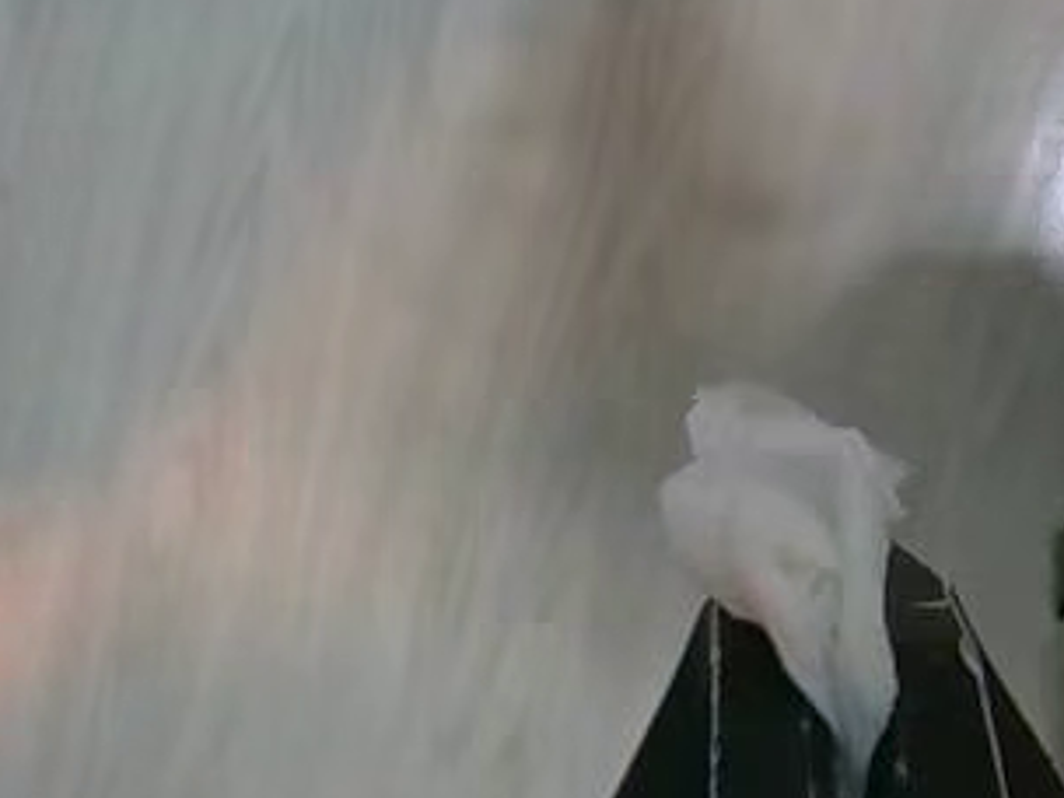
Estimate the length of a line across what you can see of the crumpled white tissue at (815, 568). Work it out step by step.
Real size ≈ 1.3 cm
Edges: (745, 618), (900, 510)
Size in the image = √((900 - 745)² + (618 - 510)²) = 189 px
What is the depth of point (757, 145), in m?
0.596
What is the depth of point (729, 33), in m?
0.590
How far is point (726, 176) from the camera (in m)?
0.600
